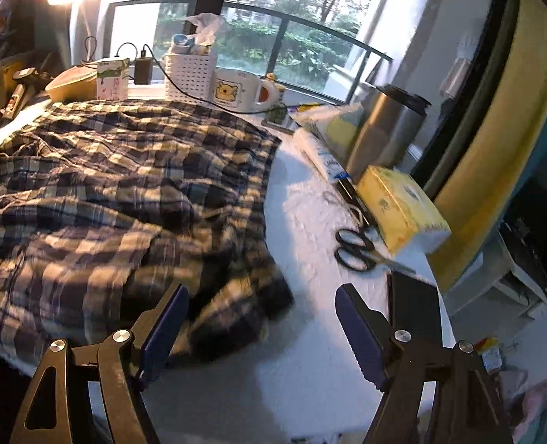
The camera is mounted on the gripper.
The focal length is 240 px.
**Find the depth of the spot at (210, 332). [centimeters] Digits only.**
11.9

**Find the depth of the white tabletop at (303, 200). [centimeters] Digits only.**
29.9

**Depth check: is the spot at (409, 391) in front of the spot at (248, 136) from the camera's point of view? Return a boolean.**
True

**Find the depth of the spot at (285, 426). [centimeters] Digits only.**
12.0

